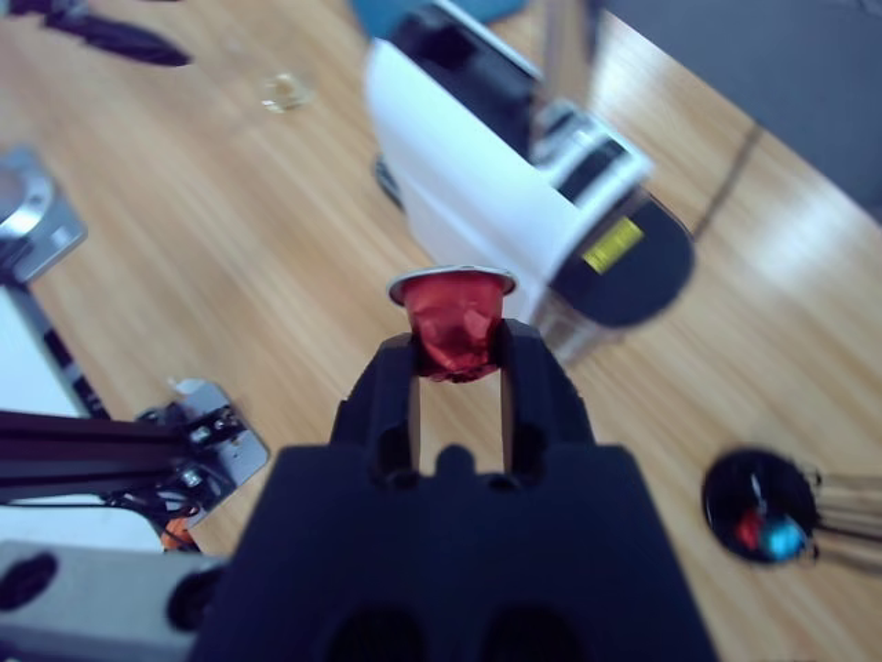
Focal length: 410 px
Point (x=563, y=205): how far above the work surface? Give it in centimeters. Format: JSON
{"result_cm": 21.4}
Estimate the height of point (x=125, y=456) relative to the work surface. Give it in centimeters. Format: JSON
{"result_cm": 11.8}
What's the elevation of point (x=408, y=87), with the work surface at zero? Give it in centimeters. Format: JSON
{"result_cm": 20.5}
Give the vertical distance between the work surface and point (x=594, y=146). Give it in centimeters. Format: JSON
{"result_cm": 22.0}
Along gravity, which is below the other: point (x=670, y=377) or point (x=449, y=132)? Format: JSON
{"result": "point (x=670, y=377)"}
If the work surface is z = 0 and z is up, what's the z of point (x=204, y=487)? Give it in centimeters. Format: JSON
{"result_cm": 2.1}
